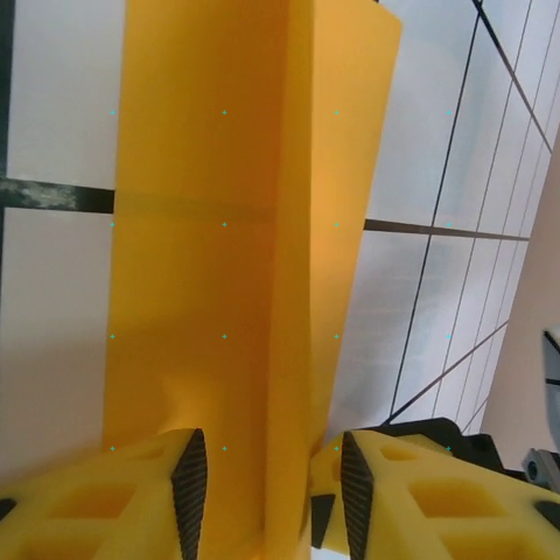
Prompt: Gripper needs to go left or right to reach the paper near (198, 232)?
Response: left

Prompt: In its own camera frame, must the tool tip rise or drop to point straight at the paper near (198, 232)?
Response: up

